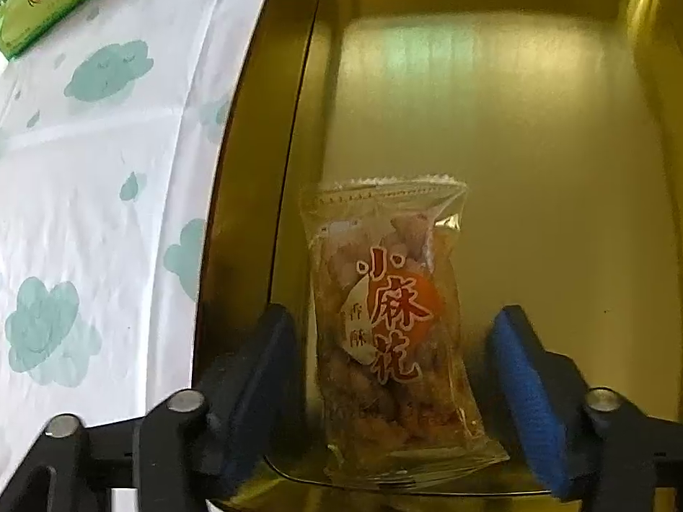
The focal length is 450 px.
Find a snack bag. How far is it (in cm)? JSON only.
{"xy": [402, 418], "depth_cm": 11.0}
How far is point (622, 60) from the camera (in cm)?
17.3
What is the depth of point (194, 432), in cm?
6.7
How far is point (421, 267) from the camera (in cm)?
12.2
